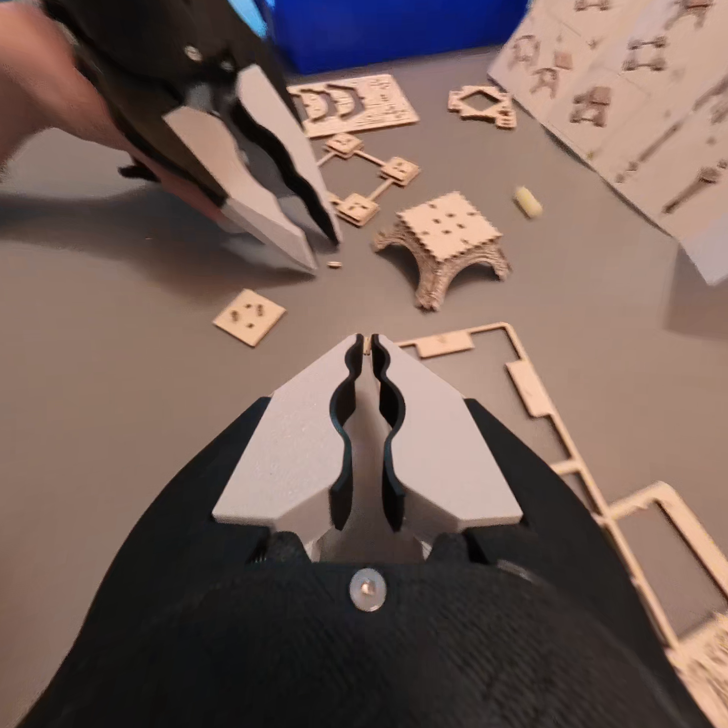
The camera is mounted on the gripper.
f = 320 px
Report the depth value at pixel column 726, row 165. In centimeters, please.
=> 21.3 centimetres
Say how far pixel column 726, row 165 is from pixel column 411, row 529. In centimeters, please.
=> 32.0 centimetres
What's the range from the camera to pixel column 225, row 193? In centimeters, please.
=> 17.1 centimetres
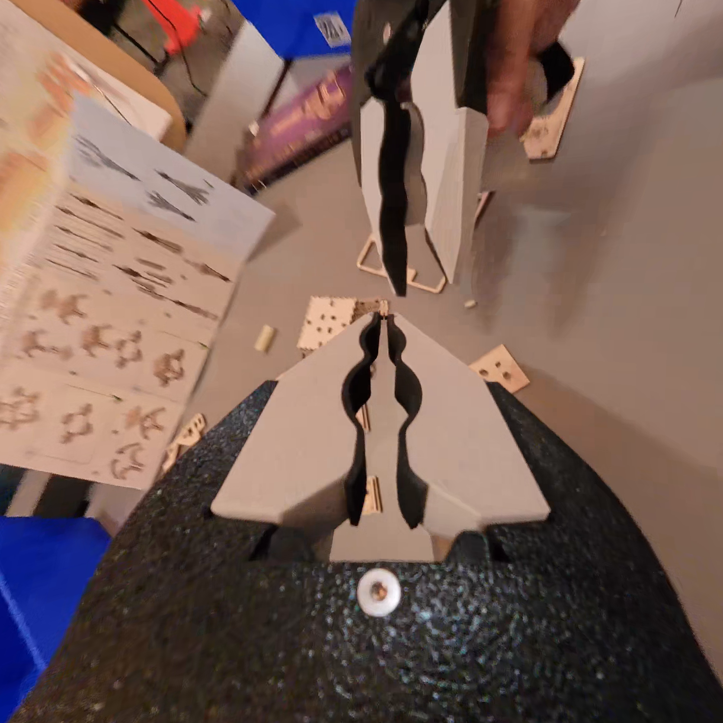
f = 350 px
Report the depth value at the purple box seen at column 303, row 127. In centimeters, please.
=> 39.6 centimetres
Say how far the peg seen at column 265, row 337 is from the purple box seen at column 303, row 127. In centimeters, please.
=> 25.0 centimetres
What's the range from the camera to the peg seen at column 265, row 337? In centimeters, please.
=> 35.1 centimetres
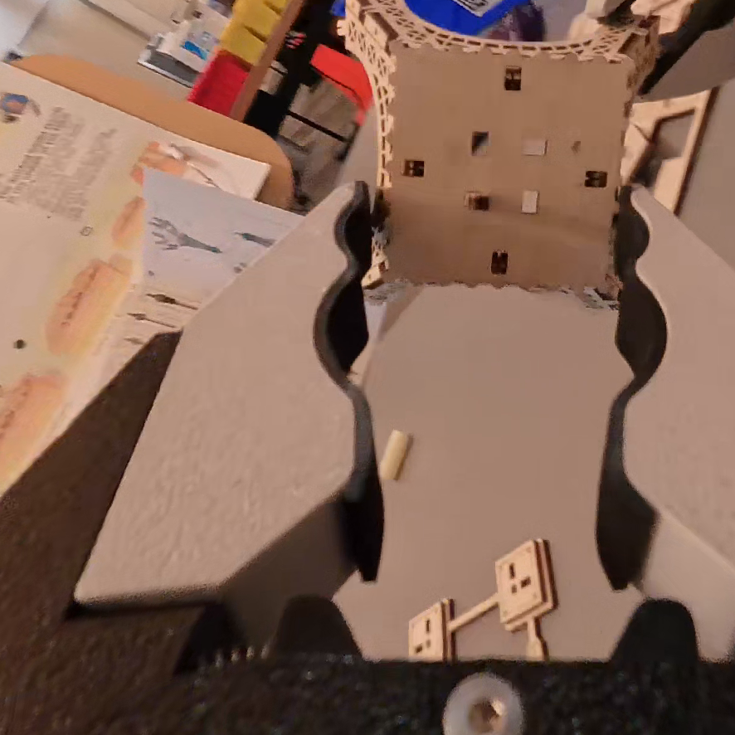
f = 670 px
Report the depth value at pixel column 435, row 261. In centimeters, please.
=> 13.1 centimetres
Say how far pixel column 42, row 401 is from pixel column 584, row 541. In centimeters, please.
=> 39.0 centimetres
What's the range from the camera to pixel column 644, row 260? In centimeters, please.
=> 10.1 centimetres
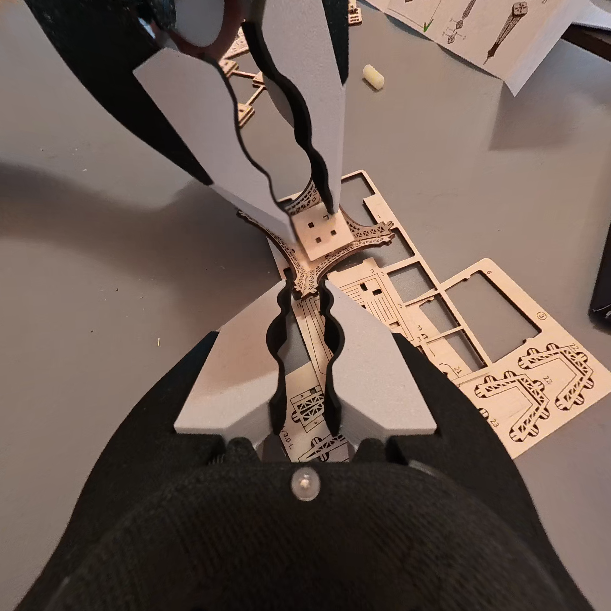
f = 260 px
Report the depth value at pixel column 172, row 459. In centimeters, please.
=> 5.7 centimetres
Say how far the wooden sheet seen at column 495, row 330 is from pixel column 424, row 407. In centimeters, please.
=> 11.4 centimetres
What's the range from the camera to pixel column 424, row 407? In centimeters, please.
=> 6.8 centimetres
